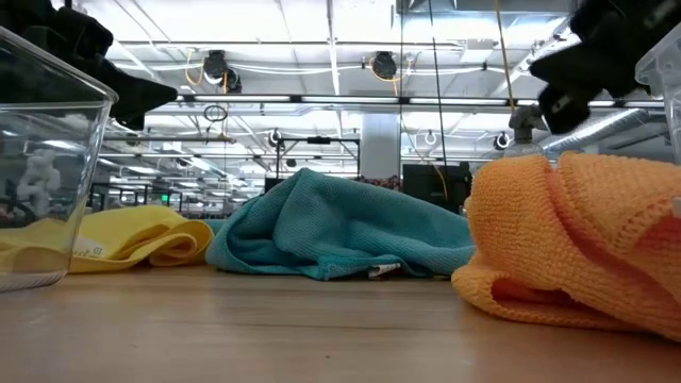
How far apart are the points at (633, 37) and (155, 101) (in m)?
0.475
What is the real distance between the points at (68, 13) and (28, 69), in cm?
11.2
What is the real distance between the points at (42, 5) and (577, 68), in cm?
57.4
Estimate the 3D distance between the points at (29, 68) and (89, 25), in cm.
11.2
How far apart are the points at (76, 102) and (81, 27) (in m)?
0.081
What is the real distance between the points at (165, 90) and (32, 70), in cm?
11.5
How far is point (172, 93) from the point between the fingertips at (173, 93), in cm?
0.5
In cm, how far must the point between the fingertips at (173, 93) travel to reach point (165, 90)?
1.0
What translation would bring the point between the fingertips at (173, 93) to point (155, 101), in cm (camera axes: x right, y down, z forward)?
-1.8, 1.1, -0.6
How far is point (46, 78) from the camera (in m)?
0.306
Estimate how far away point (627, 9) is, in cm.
33.1
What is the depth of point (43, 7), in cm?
40.1
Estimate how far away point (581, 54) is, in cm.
32.1
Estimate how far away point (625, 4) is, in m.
0.332
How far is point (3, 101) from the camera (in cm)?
37.2
